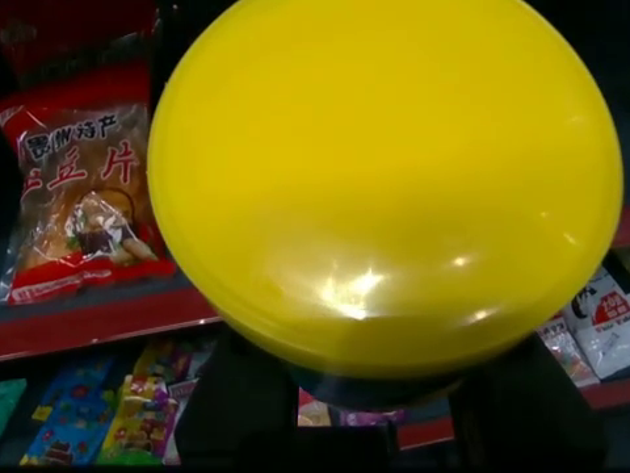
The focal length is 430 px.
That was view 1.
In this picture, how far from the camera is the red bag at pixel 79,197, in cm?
44.5 centimetres
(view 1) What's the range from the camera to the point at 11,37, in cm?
53.0 centimetres
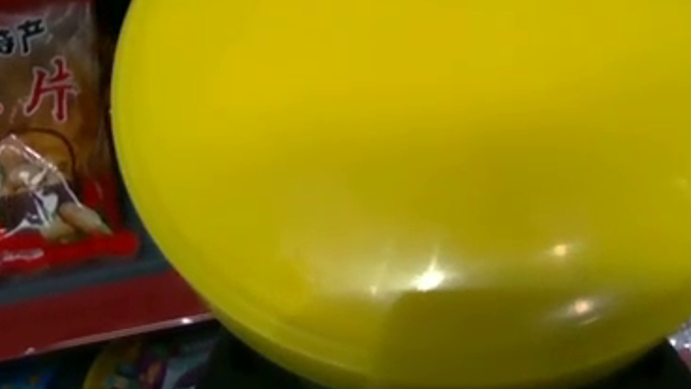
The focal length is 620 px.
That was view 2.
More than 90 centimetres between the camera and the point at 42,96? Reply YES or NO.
NO
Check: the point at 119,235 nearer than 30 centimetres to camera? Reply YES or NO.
NO
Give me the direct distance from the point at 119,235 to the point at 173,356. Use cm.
47.1 centimetres
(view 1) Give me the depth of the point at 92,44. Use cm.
53.8 centimetres
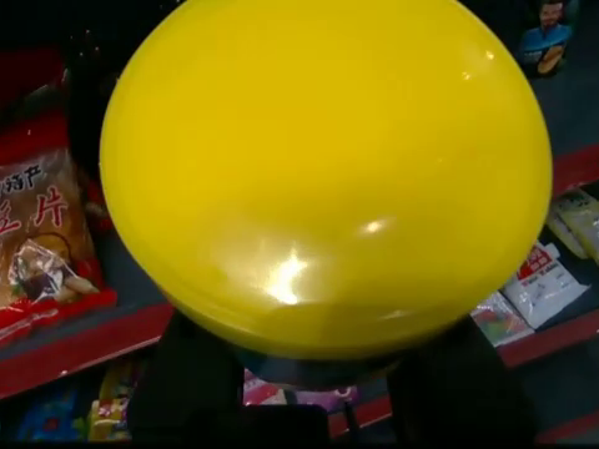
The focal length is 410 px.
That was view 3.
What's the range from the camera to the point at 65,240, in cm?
43.1 centimetres
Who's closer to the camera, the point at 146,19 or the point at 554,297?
the point at 146,19
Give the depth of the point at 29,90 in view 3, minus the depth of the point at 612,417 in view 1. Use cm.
-46.3 centimetres
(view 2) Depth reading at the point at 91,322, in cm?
41.6 centimetres
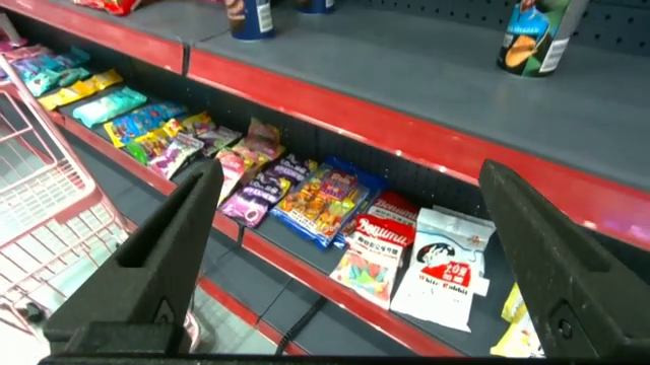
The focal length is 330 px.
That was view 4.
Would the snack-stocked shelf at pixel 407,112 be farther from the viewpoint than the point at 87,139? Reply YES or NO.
NO
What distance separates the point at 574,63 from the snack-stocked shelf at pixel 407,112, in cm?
26.1 centimetres
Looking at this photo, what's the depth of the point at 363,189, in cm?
78.9 centimetres
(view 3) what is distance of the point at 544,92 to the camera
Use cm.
54.9 centimetres
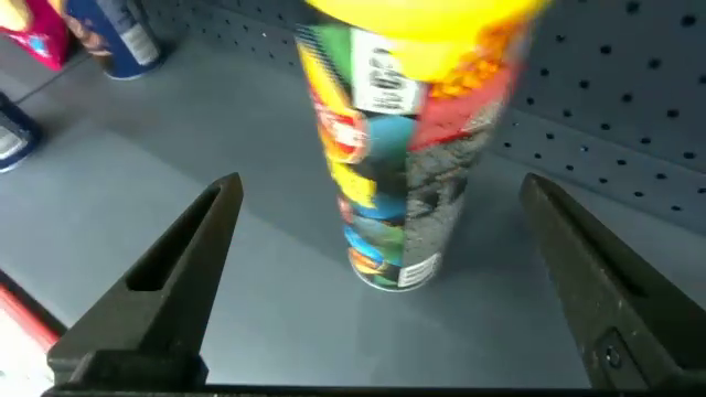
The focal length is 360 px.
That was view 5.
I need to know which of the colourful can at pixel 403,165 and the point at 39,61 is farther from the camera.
the point at 39,61
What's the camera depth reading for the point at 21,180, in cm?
30.6 centimetres
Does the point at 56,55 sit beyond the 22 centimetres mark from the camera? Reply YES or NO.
YES
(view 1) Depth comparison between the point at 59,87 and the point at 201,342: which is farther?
the point at 201,342
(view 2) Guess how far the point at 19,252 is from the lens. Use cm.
42.9 centimetres
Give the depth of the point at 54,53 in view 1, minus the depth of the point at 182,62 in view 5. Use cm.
15.0 centimetres
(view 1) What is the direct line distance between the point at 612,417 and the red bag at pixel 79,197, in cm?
118.3 centimetres
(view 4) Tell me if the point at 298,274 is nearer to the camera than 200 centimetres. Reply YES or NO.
YES
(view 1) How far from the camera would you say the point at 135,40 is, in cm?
54.1 centimetres
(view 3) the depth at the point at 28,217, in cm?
43.2 centimetres
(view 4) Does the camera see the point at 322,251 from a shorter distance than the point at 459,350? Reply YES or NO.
NO
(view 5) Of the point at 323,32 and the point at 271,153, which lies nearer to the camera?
the point at 323,32
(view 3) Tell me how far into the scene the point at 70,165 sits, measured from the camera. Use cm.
48.6 centimetres
